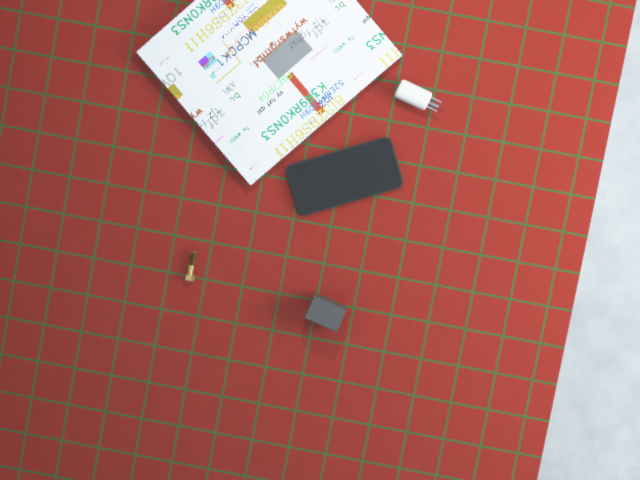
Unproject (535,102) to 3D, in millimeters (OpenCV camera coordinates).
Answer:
(282, -180, 1537)

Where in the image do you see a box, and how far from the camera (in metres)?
[266, 70], 1.522 metres

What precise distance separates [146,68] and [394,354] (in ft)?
1.646

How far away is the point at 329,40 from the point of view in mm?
1517

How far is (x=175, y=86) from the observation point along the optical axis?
1.526 meters

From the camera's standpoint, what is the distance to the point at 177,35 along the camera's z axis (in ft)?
4.991

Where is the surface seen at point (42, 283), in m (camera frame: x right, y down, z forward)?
(-0.372, 0.058, 1.571)

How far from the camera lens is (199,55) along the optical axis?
1522 millimetres

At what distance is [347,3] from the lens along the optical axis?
4.963 ft

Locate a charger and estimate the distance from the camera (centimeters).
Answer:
[415,95], 151.0 centimeters

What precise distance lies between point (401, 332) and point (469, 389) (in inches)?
4.68

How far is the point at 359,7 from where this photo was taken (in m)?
1.513

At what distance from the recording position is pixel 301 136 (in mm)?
1527

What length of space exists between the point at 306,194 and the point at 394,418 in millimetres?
323

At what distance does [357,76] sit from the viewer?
4.985 ft

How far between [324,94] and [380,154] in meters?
0.107
